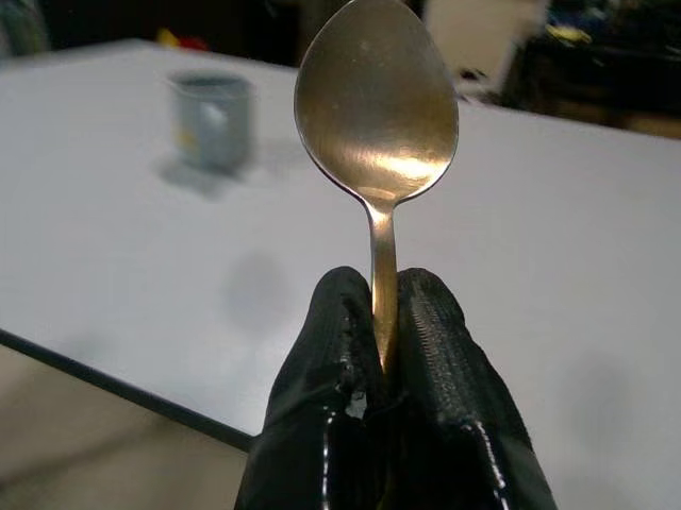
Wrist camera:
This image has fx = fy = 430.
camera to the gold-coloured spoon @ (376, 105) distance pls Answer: About 12.3 cm
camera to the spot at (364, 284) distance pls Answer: About 9.5 cm
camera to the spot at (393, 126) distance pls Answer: About 12.3 cm
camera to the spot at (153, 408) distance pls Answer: About 21.3 cm
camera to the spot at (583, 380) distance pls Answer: About 24.8 cm
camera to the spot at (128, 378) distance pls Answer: About 22.2 cm
